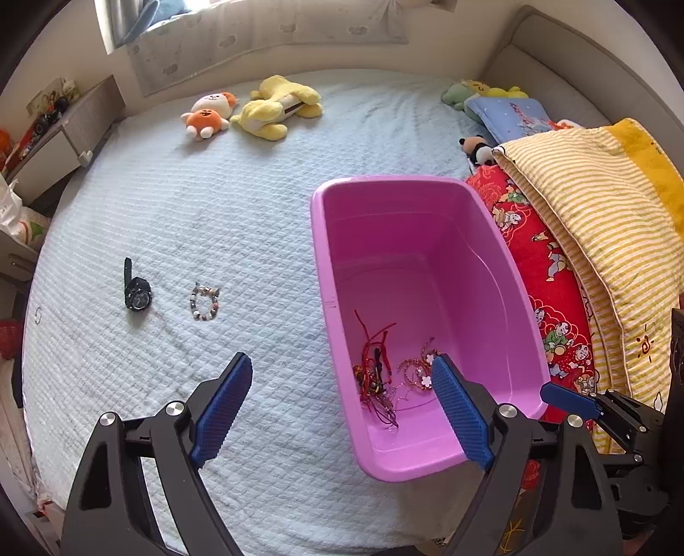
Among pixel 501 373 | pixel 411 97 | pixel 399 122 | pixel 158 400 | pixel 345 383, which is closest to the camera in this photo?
pixel 345 383

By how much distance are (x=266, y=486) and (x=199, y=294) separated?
1.180 feet

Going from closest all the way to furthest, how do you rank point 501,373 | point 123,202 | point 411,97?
point 501,373, point 123,202, point 411,97

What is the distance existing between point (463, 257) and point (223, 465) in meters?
0.52

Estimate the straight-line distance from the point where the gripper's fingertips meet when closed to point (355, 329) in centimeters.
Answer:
30.7

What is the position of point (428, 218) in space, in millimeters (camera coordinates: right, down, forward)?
(142, -112, 411)

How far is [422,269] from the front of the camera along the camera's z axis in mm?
492

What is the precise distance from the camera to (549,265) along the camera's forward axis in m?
0.30

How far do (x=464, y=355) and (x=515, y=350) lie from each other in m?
0.13

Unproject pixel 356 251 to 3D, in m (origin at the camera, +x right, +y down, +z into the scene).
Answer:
(0.025, -0.061, 0.460)

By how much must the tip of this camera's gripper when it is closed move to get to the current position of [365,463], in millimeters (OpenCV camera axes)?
(21, 124, 65)

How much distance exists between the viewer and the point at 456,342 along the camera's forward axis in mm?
432

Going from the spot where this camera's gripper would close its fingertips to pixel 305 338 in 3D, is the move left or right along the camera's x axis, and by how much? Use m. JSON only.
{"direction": "left", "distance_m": 0.061}

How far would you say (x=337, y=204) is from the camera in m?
0.35

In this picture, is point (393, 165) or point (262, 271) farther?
point (393, 165)

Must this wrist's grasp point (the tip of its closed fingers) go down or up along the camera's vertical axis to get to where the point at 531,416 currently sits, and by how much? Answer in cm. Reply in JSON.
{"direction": "down", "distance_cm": 11.6}

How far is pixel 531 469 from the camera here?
0.803 ft

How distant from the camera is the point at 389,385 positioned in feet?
1.32

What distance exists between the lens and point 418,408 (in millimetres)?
390

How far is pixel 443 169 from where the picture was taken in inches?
24.21

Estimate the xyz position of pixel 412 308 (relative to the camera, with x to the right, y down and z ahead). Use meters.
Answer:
(0.126, 0.040, 0.459)

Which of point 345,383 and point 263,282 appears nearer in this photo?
point 345,383

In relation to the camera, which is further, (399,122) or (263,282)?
(399,122)

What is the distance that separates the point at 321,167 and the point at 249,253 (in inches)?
10.89

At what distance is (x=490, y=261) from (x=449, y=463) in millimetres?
272

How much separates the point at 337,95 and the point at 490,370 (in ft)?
3.01

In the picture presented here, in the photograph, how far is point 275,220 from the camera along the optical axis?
50.9cm
